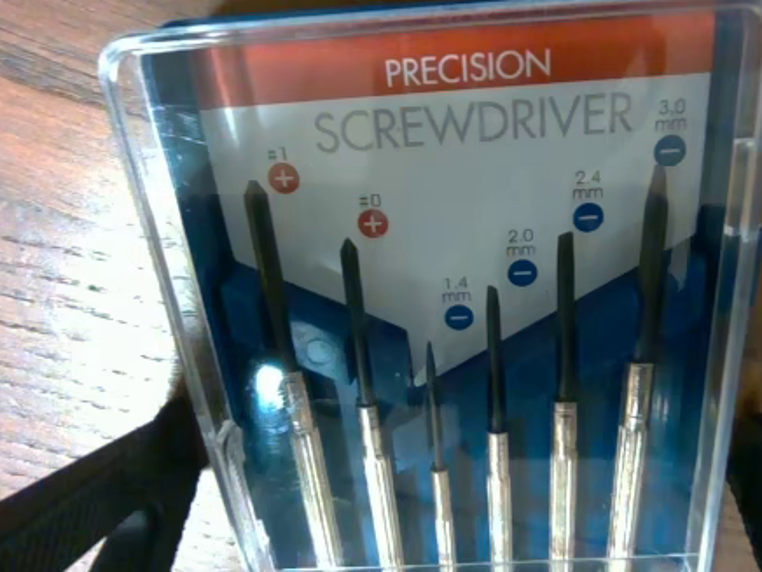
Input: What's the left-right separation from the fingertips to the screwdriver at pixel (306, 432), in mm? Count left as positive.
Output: +23
